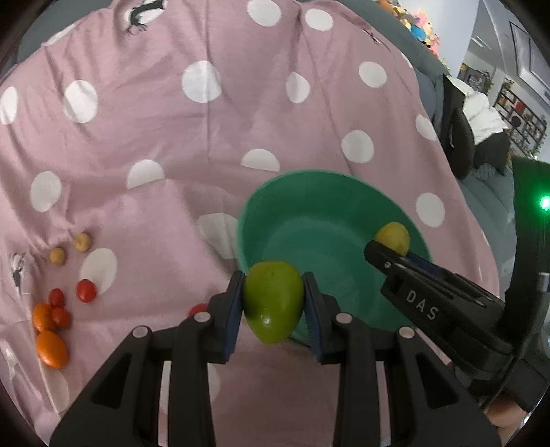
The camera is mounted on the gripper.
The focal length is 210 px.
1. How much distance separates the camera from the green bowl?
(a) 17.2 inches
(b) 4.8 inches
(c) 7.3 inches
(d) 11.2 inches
(d) 11.2 inches
